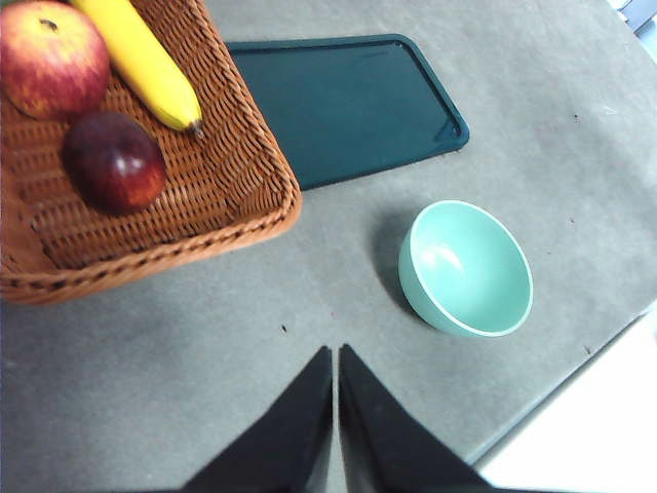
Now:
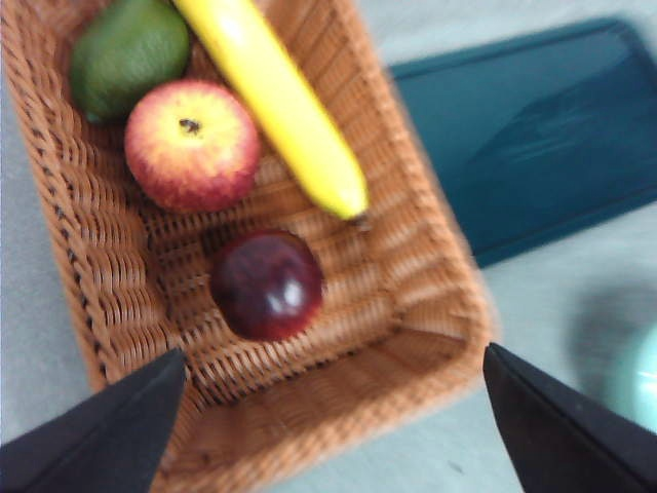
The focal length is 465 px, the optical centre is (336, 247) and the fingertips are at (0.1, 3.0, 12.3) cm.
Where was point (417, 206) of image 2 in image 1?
[242, 112]
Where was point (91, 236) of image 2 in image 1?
out of view
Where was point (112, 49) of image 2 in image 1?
out of view
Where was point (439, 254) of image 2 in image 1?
[261, 146]
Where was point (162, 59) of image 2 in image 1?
out of view
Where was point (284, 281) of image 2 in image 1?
[130, 146]
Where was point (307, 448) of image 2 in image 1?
[144, 256]
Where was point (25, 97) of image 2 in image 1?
out of view
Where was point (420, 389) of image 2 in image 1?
[244, 230]
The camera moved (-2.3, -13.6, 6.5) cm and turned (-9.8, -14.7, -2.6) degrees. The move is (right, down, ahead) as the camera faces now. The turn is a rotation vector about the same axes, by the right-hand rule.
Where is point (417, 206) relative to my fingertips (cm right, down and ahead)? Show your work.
In image 1: (242, 112)
Lens distortion: small
Corrected for the turn = (242, 112) rotated by (9.8, 14.7, 2.6) degrees = (369, 22)
Parallax in y = 22 - 206 = -184 px
Pixels from centre = 22 - 247 = -225 px
Depth = (focal length * move down - pixels from centre * move ahead) / parallax = (465 * (-13.6) - (-225) * 6.5) / (-184) = (-6324 - (-1462.5)) / (-184) = -4861.5 / (-184) = 26.4 cm
Right of the camera = (x - centre x) * depth / focal length = (417 - 336) * 26.4 / 465 = 4.6 cm
Down from the camera = (y - centre y) * depth / focal length = (206 - 247) * 26.4 / 465 = -2.3 cm
Offset = (right, down, depth) - fingertips = (4.6, -2.3, 26.4) - (0.1, 3.0, 12.3) = (4.5, -5.3, 14.1) cm
If I closed now, would that point be between the fingertips? no
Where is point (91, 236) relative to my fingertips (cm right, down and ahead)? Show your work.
In image 1: out of view, so can't triangulate
Depth by eye ~ 23.5 cm
Right of the camera = (x - centre x) * depth / focal length = (91 - 336) * 23.5 / 465 = -12.4 cm
Down from the camera = (y - centre y) * depth / focal length = (236 - 247) * 23.5 / 465 = -0.6 cm
Offset = (right, down, depth) - fingertips = (-12.4, -0.6, 23.5) - (0.1, 3.0, 12.3) = (-12.5, -3.6, 11.2) cm
If I closed now, would that point be between the fingertips? no
